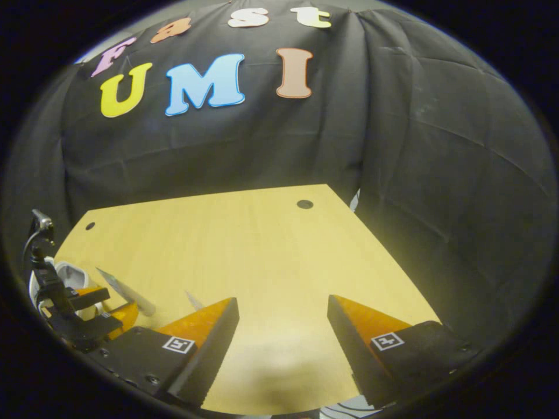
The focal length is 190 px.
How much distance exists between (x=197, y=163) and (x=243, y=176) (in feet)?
0.640

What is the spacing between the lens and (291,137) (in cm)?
71.3

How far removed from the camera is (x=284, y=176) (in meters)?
0.787

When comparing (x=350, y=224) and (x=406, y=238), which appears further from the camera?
(x=406, y=238)

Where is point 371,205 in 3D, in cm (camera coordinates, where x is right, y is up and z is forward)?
(41.9, 2.9, 80.7)

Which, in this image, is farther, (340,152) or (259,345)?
(340,152)

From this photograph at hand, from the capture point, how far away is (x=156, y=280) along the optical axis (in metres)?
0.298

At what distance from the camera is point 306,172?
0.798 meters

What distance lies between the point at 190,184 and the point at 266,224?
43.1 cm

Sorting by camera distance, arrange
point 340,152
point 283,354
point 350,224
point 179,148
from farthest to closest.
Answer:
point 340,152, point 179,148, point 350,224, point 283,354

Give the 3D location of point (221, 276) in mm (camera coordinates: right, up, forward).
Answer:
(-108, -139, 326)

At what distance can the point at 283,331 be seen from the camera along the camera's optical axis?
0.736 feet

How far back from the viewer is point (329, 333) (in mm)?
218

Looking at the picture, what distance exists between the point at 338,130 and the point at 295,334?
808 mm

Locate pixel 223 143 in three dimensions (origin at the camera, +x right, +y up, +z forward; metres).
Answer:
(-0.208, 0.291, 0.674)

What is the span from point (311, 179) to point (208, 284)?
0.651 meters

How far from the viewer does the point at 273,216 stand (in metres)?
0.531

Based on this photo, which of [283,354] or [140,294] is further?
[140,294]

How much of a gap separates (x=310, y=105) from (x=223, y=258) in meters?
0.701

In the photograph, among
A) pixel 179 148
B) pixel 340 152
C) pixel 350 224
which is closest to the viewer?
pixel 350 224

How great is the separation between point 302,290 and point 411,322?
0.220m

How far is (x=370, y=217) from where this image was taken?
823 millimetres

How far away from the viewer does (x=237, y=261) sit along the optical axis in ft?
1.193
